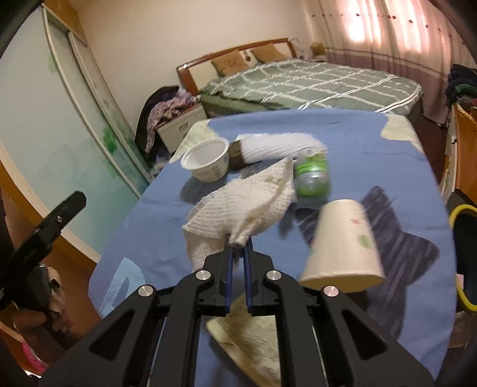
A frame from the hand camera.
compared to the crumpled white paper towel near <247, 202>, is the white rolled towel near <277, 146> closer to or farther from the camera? farther
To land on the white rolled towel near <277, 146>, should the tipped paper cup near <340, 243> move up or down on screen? up
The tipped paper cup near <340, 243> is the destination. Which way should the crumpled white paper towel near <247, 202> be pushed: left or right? right
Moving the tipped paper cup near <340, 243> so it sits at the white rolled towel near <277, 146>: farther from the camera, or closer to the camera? farther
